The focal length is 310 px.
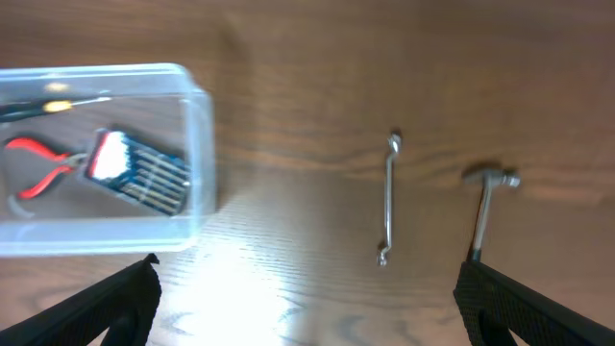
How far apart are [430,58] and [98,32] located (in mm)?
425

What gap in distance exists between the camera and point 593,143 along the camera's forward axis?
38.0 cm

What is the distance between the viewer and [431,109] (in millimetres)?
387

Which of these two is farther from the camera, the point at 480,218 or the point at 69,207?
the point at 69,207

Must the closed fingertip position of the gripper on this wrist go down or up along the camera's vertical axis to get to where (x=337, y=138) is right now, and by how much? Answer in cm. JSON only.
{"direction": "up", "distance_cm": 7.6}

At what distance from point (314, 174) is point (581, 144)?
332 mm

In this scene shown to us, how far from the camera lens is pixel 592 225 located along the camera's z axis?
0.386 m

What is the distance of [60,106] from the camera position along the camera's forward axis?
0.406 m

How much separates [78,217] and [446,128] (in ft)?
1.628

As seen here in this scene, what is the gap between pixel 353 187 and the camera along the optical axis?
0.397 metres

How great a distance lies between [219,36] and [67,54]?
0.668 feet

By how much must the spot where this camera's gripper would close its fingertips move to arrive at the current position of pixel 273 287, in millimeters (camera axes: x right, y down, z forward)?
(-41, 118, 316)

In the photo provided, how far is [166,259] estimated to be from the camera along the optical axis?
415 mm

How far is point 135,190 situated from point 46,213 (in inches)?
5.38

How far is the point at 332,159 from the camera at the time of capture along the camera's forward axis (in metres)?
0.396

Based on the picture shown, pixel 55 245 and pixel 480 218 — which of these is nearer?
pixel 480 218

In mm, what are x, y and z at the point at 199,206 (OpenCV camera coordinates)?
(-105, 34, 311)

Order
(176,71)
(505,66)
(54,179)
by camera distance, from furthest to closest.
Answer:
(54,179)
(505,66)
(176,71)

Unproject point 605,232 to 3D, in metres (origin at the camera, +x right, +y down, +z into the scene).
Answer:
(0.376, 0.075, 0.386)

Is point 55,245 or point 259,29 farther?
point 55,245

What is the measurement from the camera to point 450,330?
402 mm

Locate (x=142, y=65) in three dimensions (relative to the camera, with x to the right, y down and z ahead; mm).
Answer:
(-157, -103, 300)

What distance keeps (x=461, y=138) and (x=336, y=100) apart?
0.535 feet

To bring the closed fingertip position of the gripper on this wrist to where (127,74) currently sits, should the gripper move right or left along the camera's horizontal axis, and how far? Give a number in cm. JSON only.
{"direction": "left", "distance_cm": 18.0}

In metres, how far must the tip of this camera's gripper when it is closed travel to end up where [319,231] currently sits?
0.312

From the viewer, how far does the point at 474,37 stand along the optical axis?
0.379 m

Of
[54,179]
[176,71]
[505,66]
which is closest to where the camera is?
[176,71]
